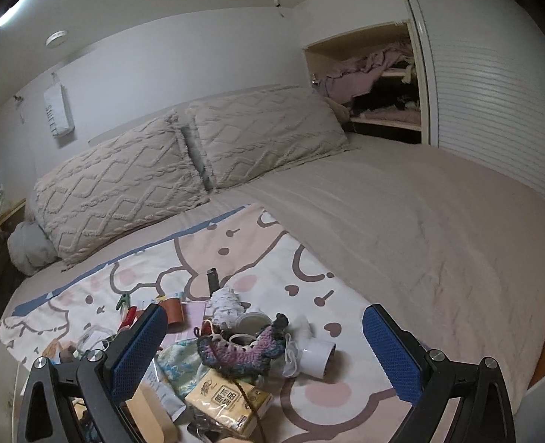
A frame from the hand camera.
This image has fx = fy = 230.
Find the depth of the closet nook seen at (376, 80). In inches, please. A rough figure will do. 36 in
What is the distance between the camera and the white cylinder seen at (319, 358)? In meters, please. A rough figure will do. 0.21 m
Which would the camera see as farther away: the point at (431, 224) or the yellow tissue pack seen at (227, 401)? the point at (431, 224)
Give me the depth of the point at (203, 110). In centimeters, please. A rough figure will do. 81 cm
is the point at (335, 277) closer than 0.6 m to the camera yes
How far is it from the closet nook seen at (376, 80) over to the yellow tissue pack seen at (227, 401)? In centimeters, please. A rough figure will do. 129 cm
